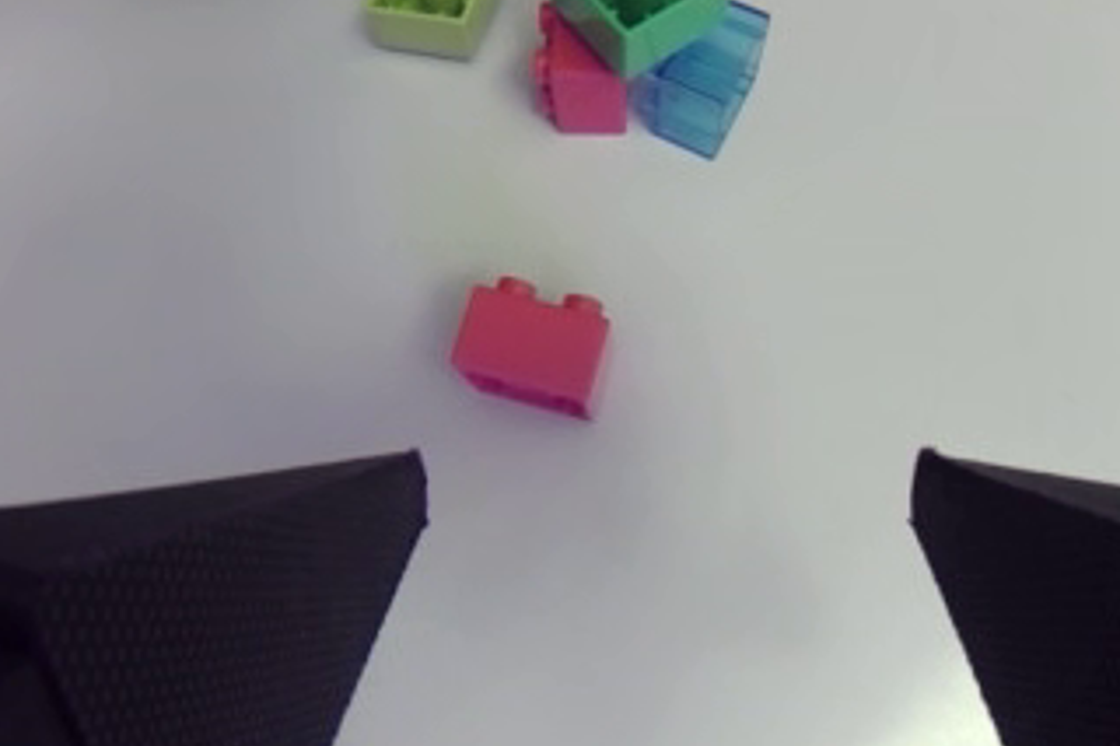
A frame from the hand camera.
How broad is the red duplo brick at [526, 344] in mm? No need to be exact. Answer: It measures about 22 mm.
Tell me how long the red duplo brick at [526, 344] is, end to end. [mm] No need to be exact. Answer: Maybe 33 mm.
Estimate how far from the lens the red duplo brick at [526, 344] is. [mm] No need to be exact. Answer: About 170 mm from the camera.
